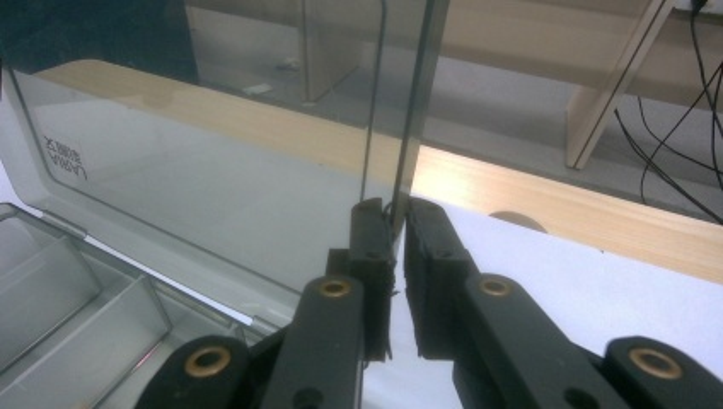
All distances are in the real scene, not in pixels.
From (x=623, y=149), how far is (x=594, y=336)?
1.776 m

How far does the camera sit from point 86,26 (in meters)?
0.140

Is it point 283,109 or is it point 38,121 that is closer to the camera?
point 283,109

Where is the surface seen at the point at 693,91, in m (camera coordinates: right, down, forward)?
(1.058, -0.366, 1.170)

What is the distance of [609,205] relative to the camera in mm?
302

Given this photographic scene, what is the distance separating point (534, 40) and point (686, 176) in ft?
2.816

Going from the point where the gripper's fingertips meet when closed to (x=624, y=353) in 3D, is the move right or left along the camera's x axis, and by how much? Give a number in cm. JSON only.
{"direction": "right", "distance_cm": 3.2}

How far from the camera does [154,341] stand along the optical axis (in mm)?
171

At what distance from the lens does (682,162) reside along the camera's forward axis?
61.06 inches

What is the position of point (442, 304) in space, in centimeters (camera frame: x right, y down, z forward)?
(1.7, 2.0, 7.7)

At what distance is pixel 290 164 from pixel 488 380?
9.1cm

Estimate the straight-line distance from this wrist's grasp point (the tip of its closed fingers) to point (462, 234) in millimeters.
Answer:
140

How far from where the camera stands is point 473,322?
0.065 m

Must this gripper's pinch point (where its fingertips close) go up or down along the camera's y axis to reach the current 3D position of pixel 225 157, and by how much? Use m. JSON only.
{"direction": "up", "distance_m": 0.027}

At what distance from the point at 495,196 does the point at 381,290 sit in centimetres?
25.1

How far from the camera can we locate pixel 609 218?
291 millimetres

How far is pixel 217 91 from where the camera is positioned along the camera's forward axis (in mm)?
126

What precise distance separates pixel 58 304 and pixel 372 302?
0.581 ft

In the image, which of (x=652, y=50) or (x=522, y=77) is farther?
(x=522, y=77)

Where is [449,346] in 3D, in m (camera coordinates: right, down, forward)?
(0.019, 0.030, 0.079)

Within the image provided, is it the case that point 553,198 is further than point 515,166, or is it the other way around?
point 515,166

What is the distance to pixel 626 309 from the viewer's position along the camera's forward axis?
0.203 meters

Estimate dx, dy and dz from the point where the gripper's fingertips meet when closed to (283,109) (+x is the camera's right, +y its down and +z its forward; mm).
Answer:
(-33, -38, 3)

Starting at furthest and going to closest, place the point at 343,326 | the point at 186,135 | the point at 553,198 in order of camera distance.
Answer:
the point at 553,198 → the point at 186,135 → the point at 343,326

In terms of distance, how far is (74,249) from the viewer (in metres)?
0.172

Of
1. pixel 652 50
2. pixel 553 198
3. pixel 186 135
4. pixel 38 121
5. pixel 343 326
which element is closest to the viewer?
pixel 343 326

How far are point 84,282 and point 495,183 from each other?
0.292 meters
